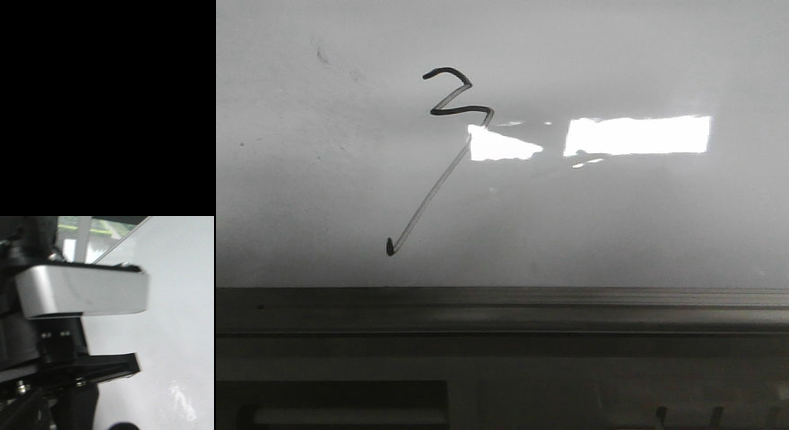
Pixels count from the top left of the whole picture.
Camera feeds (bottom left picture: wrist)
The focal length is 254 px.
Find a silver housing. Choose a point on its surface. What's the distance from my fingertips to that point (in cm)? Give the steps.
Where the fingertips would meet: pixel (138, 404), depth: about 11.7 cm
Silver housing: pixel (83, 289), depth: about 12.5 cm
Forward = object depth - fingertip depth = 12.5 - 11.7 = 0.8 cm
Right of the fingertips: about -2.7 cm
Down from the fingertips: about -5.4 cm
Total distance = sqrt(forward^2 + right^2 + down^2) = sqrt(0.8^2 + (-2.7)^2 + (-5.4)^2) = 6.1 cm
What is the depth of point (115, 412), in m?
0.44
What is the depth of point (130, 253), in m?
0.72
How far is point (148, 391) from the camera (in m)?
0.41
